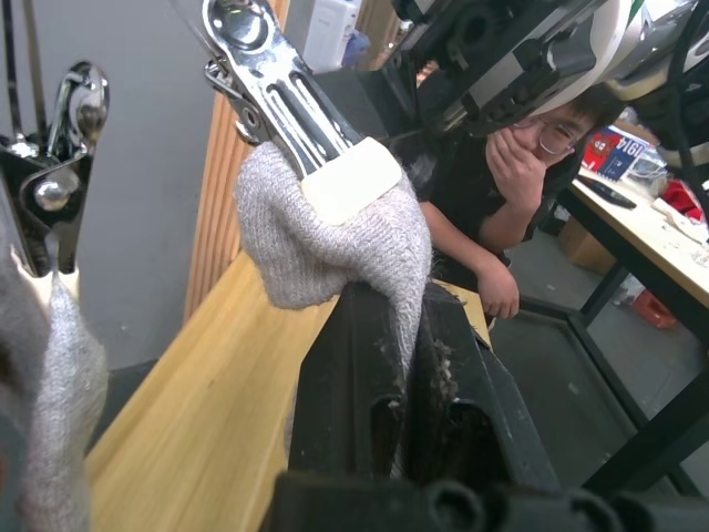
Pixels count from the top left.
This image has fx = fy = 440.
**Q: distance between the person at <522, 143> and pixel <261, 44>? Don't use digits.**
Seventy centimetres.

**Q: distance between pixel <526, 154> and pixel <173, 382>? Don't use digits.**
Sixty-three centimetres.

**Q: distance between pixel <206, 399> and the clip at <293, 100>? Don't use digits.**
Thirty centimetres.

**Q: distance between pixel <222, 187> and pixel <646, 212>? Don't use digits.**
Ninety-seven centimetres.

**What's the range from the camera to the clip at <293, 100>? Don't use digits.**
Nine centimetres.

**Where along the depth axis is the person at <522, 143>, counting from the camera? Don't use digits.**
Seventy-one centimetres.

